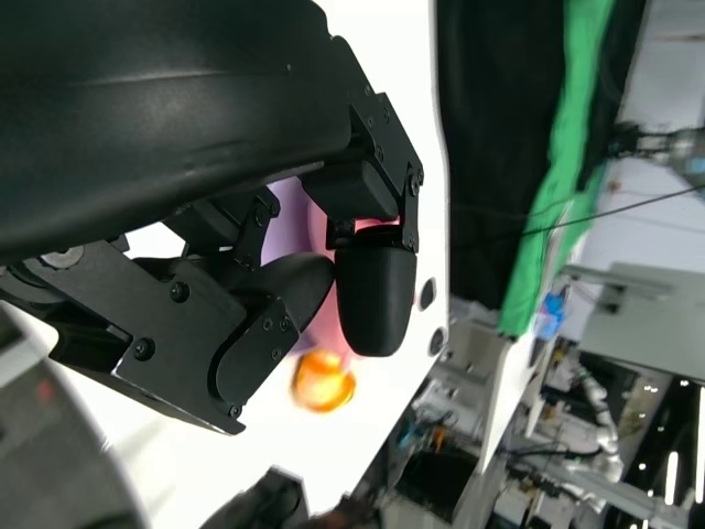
Point (545, 284) sits deeper in the scene than point (549, 137), by 31 cm.
Point (535, 130) sits deeper in the scene than point (361, 24), by 44 cm.
Point (480, 49) sits deeper in the scene than point (380, 109), by 71 cm.
